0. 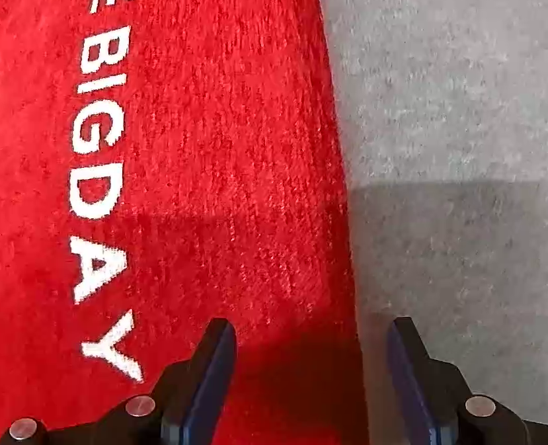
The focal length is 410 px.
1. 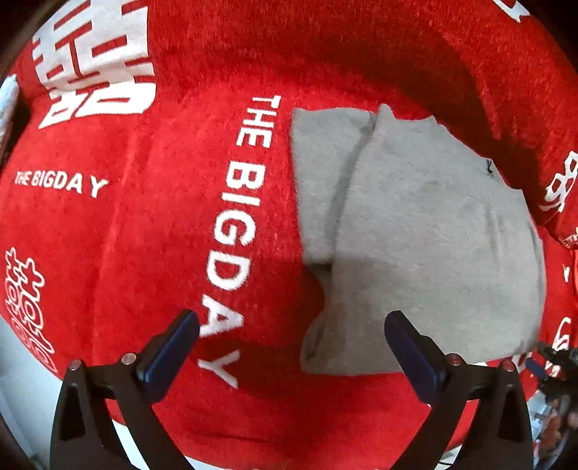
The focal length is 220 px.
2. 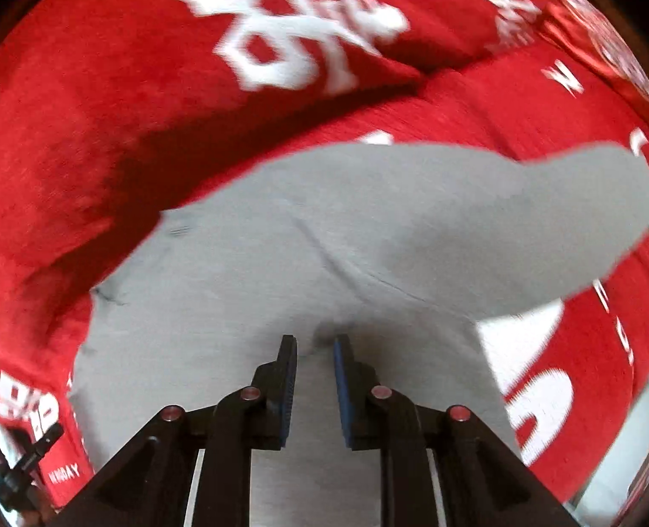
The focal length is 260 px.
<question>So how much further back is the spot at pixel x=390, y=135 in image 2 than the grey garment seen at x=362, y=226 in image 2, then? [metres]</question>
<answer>0.042</answer>
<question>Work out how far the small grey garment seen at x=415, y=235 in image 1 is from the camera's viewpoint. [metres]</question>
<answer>0.186</answer>
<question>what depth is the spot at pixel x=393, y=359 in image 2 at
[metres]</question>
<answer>0.145</answer>
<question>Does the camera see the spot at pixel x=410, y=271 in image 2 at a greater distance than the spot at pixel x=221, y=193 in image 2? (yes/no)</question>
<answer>no</answer>
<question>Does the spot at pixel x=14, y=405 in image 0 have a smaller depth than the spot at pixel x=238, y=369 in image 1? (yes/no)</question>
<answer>no</answer>
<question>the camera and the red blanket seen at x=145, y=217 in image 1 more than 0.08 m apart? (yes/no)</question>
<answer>yes</answer>
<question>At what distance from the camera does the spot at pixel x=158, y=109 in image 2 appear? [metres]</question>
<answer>0.140</answer>
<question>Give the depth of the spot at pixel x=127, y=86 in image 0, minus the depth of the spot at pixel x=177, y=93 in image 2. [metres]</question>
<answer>0.066</answer>
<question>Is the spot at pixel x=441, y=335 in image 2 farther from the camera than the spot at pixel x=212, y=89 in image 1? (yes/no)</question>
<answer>no</answer>
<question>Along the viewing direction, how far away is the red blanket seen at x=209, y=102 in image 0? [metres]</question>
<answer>0.194</answer>
